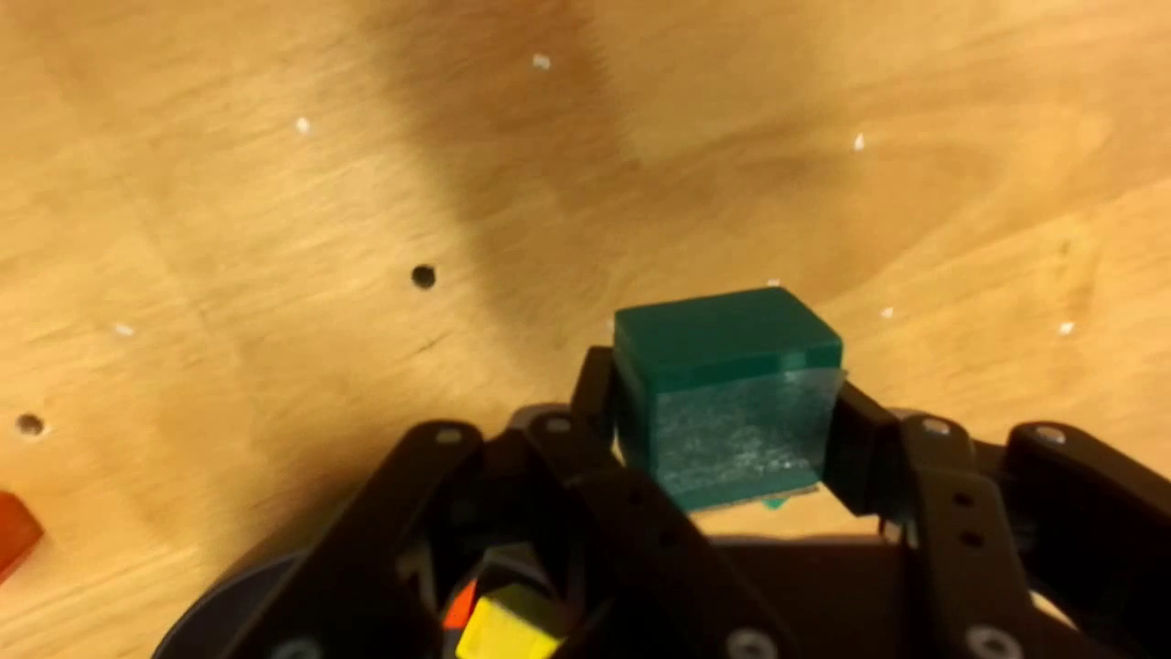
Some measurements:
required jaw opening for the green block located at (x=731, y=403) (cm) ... 4.4
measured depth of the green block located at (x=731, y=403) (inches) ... 5.3
